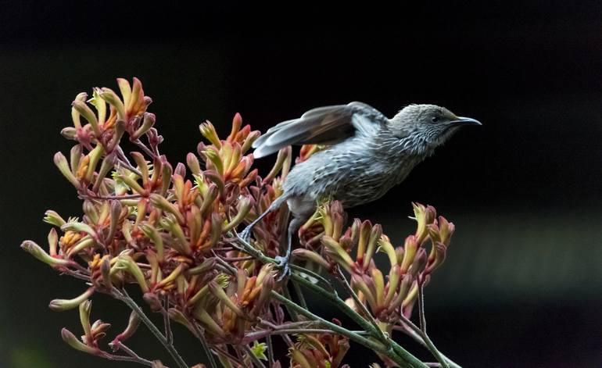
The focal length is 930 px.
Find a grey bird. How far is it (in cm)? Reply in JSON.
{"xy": [351, 155], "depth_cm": 62.2}
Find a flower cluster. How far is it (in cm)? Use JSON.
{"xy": [367, 248], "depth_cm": 53.4}
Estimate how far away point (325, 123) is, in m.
0.620
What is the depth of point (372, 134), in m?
0.639
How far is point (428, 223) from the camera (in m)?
0.552
